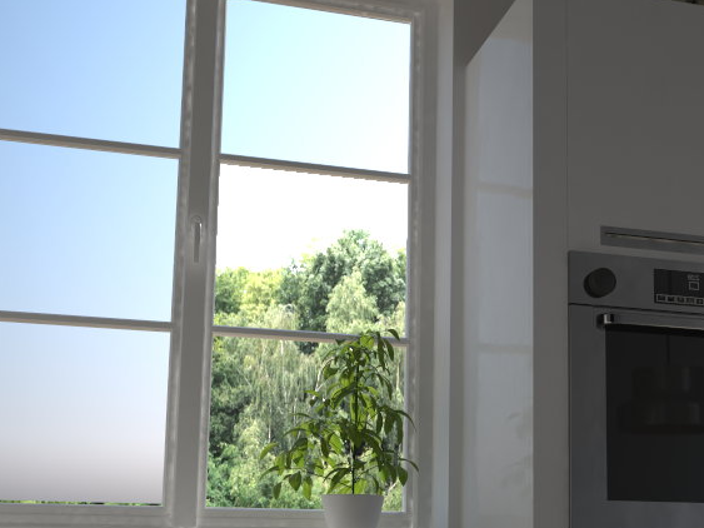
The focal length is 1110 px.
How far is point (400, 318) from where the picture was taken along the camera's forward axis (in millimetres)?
12551

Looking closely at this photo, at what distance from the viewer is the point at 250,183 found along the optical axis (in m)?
12.3

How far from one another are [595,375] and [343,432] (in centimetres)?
74

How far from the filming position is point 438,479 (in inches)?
112

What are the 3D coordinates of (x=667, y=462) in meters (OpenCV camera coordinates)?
(0.69, 0.43, 2.35)

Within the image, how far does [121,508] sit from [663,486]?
1.32 m

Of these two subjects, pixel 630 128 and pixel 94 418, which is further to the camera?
pixel 94 418

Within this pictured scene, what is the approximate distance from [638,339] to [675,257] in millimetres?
219

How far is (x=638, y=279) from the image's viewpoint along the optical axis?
2424 millimetres

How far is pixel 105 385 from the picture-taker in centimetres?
284

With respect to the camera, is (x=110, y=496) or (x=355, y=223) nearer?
(x=110, y=496)

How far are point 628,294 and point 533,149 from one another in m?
0.38

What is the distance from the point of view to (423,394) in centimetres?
296

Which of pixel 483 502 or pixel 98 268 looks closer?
pixel 483 502

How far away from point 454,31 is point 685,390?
1.22 m

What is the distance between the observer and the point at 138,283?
292 cm

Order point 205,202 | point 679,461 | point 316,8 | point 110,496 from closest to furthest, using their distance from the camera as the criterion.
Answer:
point 679,461, point 110,496, point 205,202, point 316,8

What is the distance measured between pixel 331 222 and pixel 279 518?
9837mm

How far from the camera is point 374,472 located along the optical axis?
1204 centimetres

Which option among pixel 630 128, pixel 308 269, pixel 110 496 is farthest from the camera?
pixel 308 269

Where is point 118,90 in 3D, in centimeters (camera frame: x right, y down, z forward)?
(-61, -45, 303)

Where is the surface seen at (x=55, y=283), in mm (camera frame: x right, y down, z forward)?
(-741, 53, 2875)

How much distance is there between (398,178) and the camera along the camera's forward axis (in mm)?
3119
